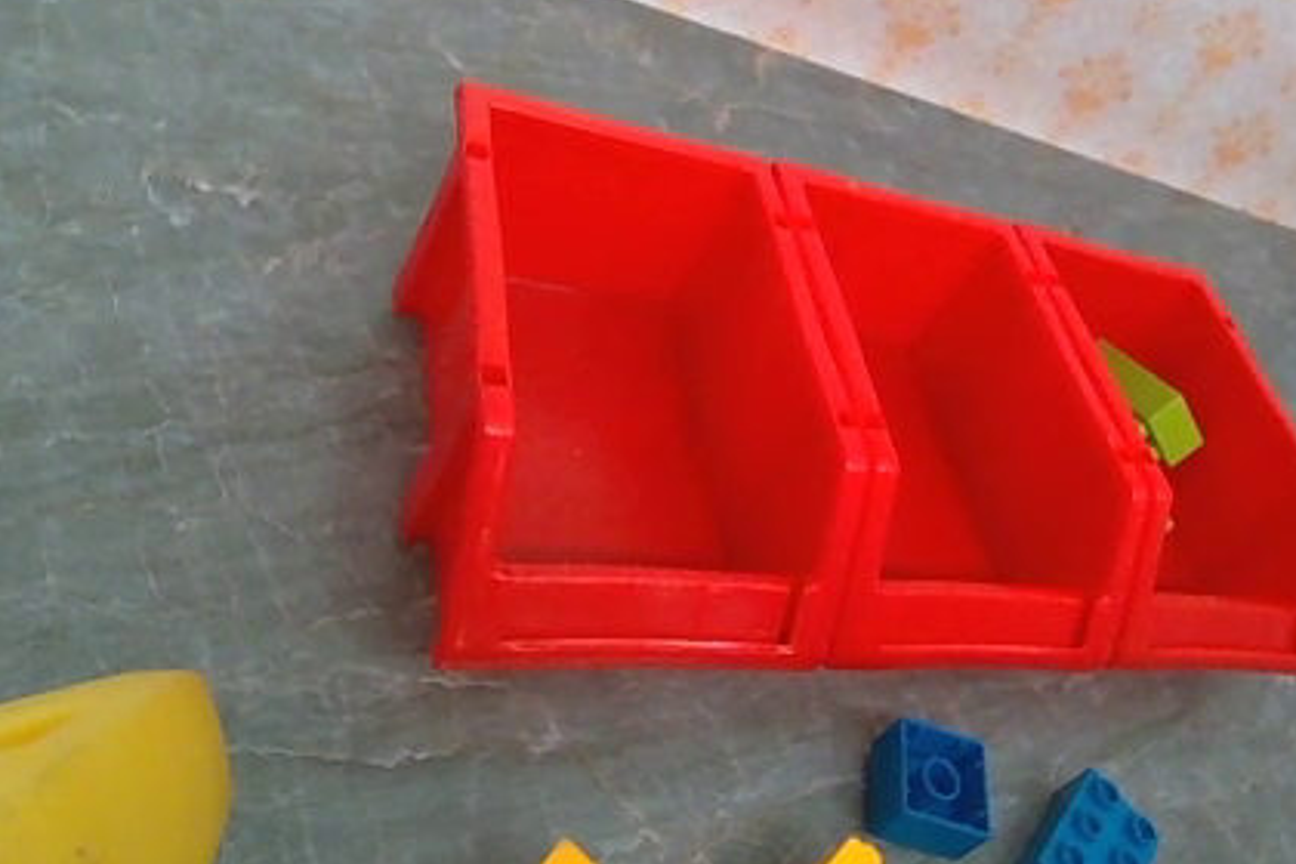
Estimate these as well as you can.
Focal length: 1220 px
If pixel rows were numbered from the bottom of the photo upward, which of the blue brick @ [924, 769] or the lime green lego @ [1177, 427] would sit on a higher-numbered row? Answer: the lime green lego
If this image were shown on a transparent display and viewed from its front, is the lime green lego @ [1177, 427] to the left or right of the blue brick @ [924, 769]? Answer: right
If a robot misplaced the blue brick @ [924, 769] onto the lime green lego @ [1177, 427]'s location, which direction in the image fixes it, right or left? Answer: left
